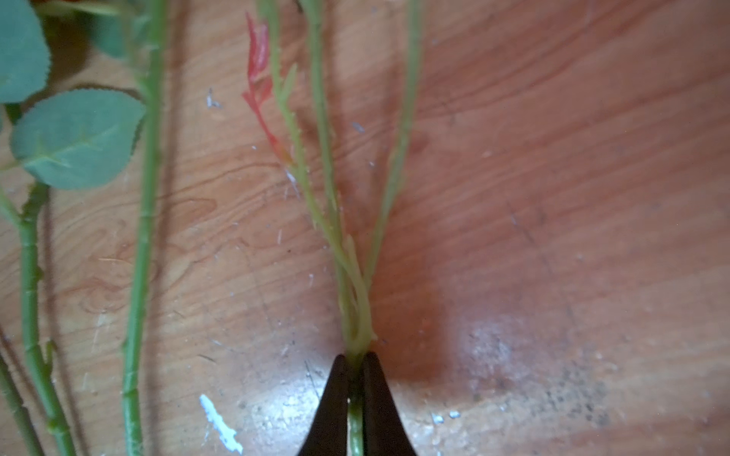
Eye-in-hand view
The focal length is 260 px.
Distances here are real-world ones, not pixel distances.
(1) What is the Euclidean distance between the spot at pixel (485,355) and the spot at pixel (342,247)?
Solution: 2.5 inches or so.
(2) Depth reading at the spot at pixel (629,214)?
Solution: Roughly 3.3 inches from the viewpoint.
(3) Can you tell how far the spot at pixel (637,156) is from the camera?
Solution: Estimated at 3.2 inches.
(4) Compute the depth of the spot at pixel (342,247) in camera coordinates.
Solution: It's about 3.8 inches away.
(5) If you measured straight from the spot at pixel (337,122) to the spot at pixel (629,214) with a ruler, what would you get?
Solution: Looks like 4.0 inches.
